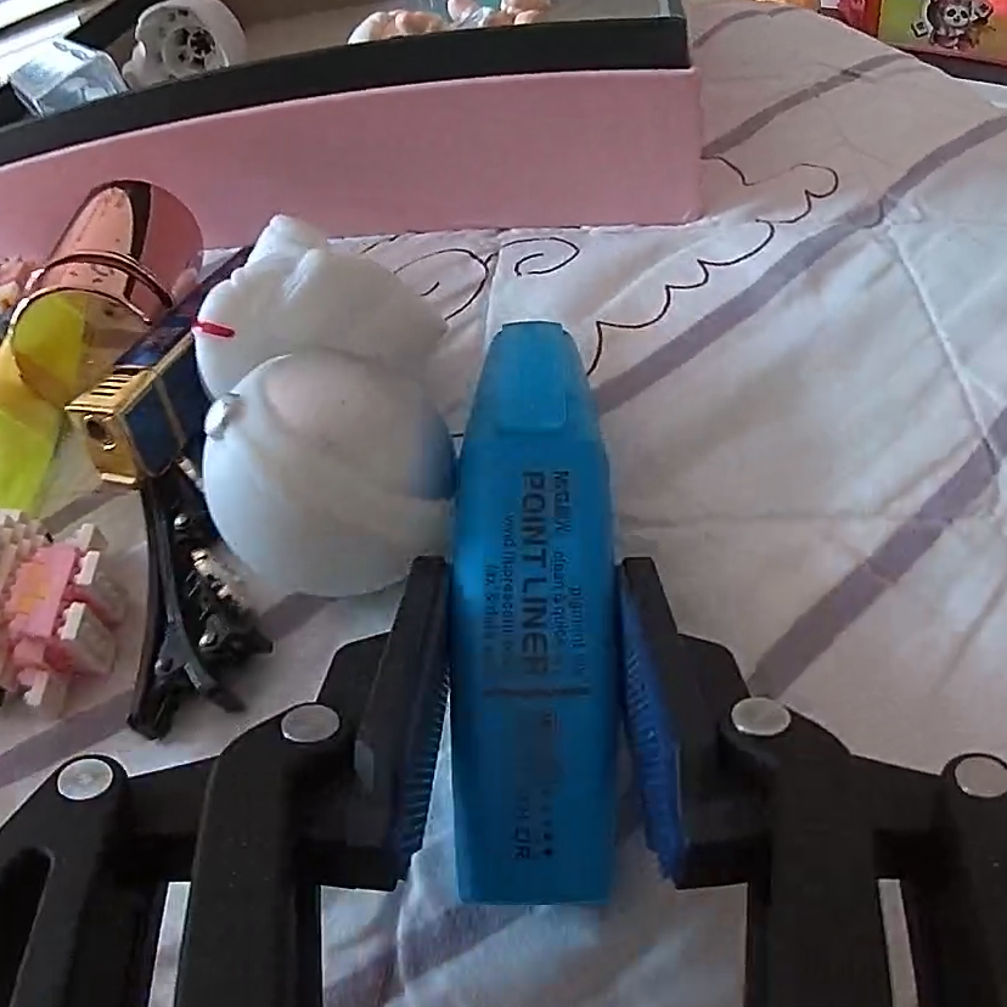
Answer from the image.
Suppose the image were accidentally flipped top-to-bottom. On which side of centre would the white figurine toy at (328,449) then be, right or left?
left
If the white figurine toy were dragged vertically to the bottom of the photo, would the bottom-right quarter contain it?
no
